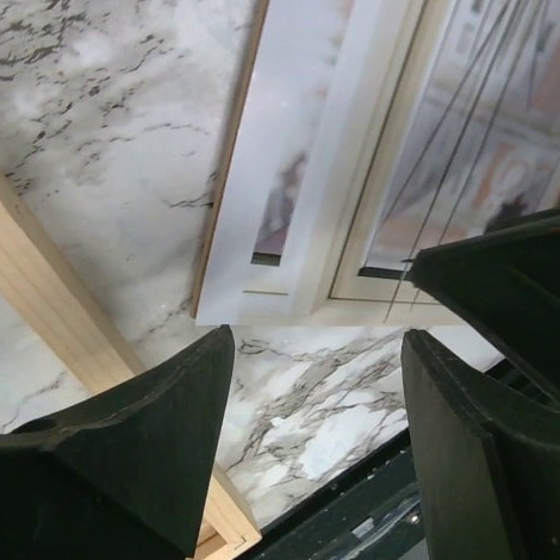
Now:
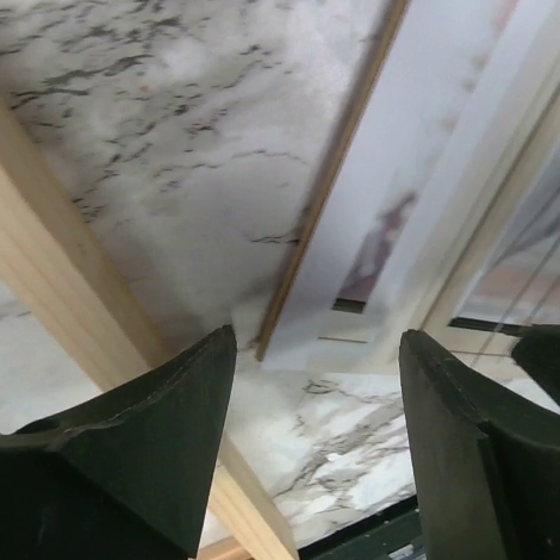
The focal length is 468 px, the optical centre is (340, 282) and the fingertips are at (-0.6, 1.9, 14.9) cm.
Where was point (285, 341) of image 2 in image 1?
[213, 298]
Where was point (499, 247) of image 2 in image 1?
[387, 200]
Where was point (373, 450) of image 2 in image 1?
[314, 412]
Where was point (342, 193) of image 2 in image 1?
[243, 159]
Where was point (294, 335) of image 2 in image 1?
[221, 292]
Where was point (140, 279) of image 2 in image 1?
[73, 246]
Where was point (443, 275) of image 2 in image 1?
[345, 227]
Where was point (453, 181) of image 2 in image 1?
[335, 141]
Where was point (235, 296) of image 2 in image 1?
[162, 258]
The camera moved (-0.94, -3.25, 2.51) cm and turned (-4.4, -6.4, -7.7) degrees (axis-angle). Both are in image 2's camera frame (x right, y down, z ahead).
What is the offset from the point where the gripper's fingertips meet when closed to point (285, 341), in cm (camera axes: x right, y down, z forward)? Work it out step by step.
In image 1: (213, 298)
Lens distortion: small
With the camera's turn undone = (213, 298) rotated by (4.4, 6.4, 7.7) degrees = (269, 249)
Disparity in y = 249 - 341 = -92 px
Pixels from centre = 249 - 282 = -33 px
Depth = (focal length * move down - pixels from centre * move ahead) / disparity = (468 * (-3.25) - (-33) * 2.51) / (-92) = (-1521 - (-82.83)) / (-92) = -1438.17 / (-92) = 15.6 cm
Right of the camera = (x - centre x) * depth / focal length = (285 - 340) * 15.6 / 468 = -1.8 cm
Down from the camera = (y - centre y) * depth / focal length = (341 - 282) * 15.6 / 468 = 2.0 cm
Offset = (right, down, depth) - fingertips = (-1.8, 2.0, 15.6) - (-0.6, 1.9, 14.9) = (-1.2, 0.1, 0.7) cm
If I closed now, would that point be between the fingertips? yes
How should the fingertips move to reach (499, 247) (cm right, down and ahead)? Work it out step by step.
In image 1: (387, 200)
Lens distortion: small
With the camera's turn undone = (387, 200) rotated by (4.4, 6.4, 7.7) degrees = (455, 171)
Disparity in y = 171 - 247 = -76 px
Pixels from centre = 171 - 282 = -111 px
Depth = (focal length * move down - pixels from centre * move ahead) / disparity = (468 * (-3.25) - (-111) * 2.51) / (-76) = (-1521 - (-278.61)) / (-76) = -1242.39 / (-76) = 16.3 cm
Right of the camera = (x - centre x) * depth / focal length = (499 - 340) * 16.3 / 468 = 5.5 cm
Down from the camera = (y - centre y) * depth / focal length = (247 - 282) * 16.3 / 468 = -1.2 cm
Offset = (right, down, depth) - fingertips = (5.5, -1.2, 16.3) - (-0.6, 1.9, 14.9) = (6.1, -3.1, 1.4) cm
If I closed now, would that point be between the fingertips? no
